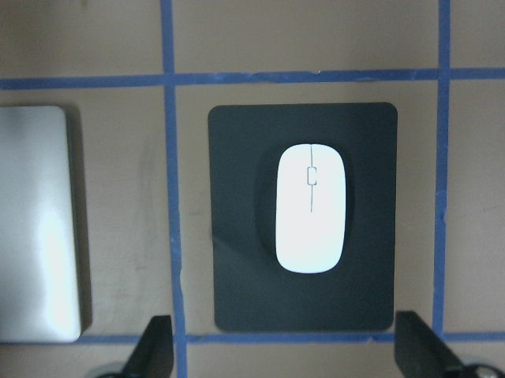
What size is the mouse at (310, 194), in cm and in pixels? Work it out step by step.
True size ~ 11.1 cm
Edge pixels: (310, 144), (310, 272)
Size in pixels = 272 - 144 = 128 px
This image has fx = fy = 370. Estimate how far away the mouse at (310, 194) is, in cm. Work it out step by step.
Distance = focal length * true size / size in pixels = 370 * 11.1 / 128 = 32.1 cm
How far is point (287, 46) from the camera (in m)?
0.32
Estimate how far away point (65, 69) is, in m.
0.32
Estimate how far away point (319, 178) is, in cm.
30.7
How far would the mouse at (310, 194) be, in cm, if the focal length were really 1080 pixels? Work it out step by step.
Distance = focal length * true size / size in pixels = 1080 * 11.1 / 128 = 93.7 cm
